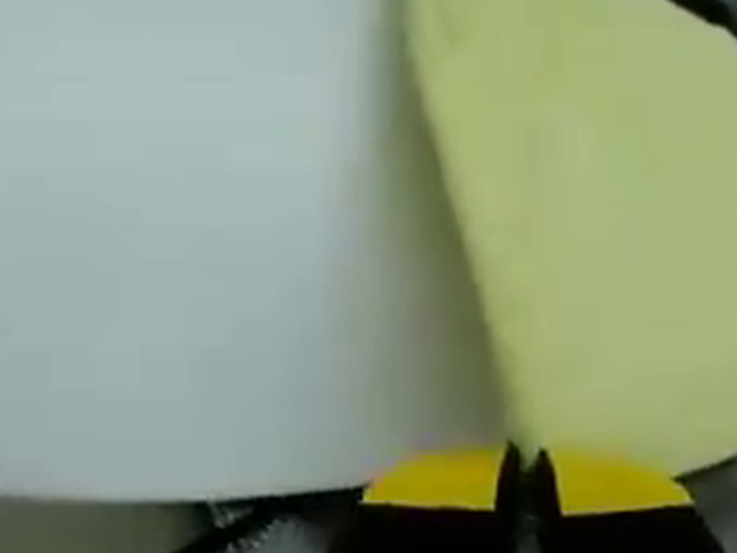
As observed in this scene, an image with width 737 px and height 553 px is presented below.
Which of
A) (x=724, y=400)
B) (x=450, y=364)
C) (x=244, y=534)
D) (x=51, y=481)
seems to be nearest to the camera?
(x=51, y=481)

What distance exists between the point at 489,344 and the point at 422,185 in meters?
0.054

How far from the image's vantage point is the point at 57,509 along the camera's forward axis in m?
0.124

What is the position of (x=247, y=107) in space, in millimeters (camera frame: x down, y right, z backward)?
(-46, -36, -160)

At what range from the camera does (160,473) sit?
0.440 ft

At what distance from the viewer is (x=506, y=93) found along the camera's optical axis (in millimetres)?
196

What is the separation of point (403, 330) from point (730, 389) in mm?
141

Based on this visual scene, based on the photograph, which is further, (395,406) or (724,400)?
(724,400)

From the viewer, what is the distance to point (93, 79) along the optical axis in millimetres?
140

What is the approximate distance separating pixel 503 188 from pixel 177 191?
0.101 m

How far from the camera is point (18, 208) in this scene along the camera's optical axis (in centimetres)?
12.8

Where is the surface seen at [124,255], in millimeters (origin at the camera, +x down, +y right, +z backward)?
(-3, -62, -139)

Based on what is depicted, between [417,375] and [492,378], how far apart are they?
0.027 metres

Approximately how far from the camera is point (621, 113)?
224mm

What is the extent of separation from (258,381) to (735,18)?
1.111ft

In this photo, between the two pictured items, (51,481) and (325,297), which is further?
(325,297)

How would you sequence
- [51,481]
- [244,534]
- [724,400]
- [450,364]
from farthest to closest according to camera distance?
1. [724,400]
2. [450,364]
3. [244,534]
4. [51,481]

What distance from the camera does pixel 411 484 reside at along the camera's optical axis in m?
0.100

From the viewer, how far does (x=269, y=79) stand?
16.4cm

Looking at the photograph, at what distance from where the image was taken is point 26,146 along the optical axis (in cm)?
13.1

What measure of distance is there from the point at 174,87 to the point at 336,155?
51 mm

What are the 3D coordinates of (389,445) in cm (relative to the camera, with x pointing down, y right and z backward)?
(4.7, 0.4, -16.2)

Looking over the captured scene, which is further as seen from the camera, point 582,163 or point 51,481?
point 582,163
